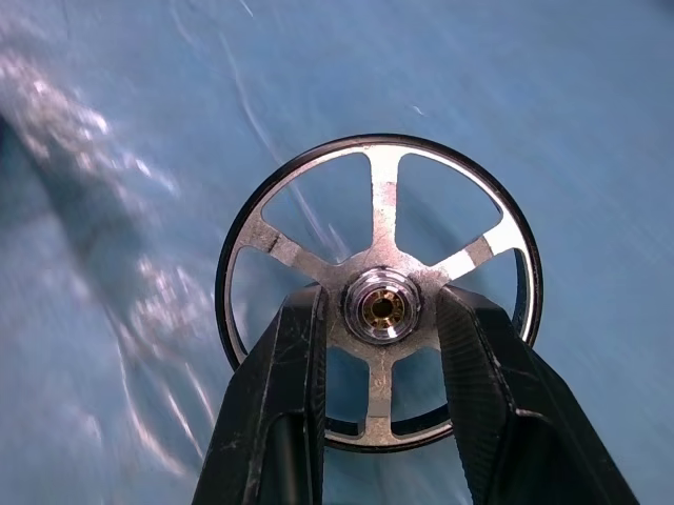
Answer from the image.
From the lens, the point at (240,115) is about 19 cm away.
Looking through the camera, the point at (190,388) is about 14 cm away.
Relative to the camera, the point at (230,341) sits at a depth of 11 cm.
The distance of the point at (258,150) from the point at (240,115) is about 2 cm.
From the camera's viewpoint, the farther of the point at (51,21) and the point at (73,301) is the point at (51,21).
